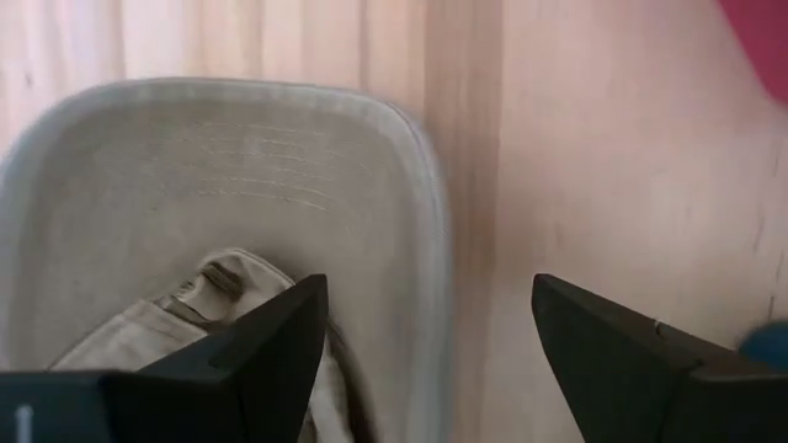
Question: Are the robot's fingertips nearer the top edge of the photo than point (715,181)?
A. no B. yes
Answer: A.

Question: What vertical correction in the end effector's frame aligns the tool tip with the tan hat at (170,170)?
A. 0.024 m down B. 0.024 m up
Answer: B.

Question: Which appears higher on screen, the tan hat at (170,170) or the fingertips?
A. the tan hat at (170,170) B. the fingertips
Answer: A.

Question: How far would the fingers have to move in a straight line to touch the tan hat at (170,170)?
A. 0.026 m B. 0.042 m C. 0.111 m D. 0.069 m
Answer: C.

